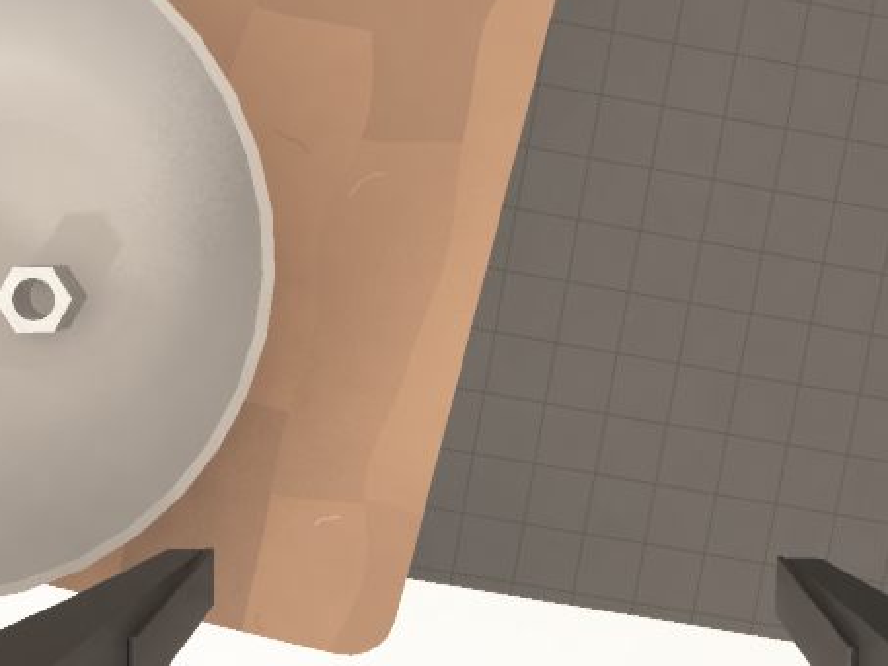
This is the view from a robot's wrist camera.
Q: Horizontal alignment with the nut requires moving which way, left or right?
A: left
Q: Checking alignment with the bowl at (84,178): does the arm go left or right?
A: left
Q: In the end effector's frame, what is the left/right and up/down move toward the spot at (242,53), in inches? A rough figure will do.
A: left by 3, up by 4
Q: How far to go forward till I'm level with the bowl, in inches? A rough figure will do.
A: 5
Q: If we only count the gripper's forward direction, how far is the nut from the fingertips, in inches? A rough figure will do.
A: 4
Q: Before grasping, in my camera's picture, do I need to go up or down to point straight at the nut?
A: up
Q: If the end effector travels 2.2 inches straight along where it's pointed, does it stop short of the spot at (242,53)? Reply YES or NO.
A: YES
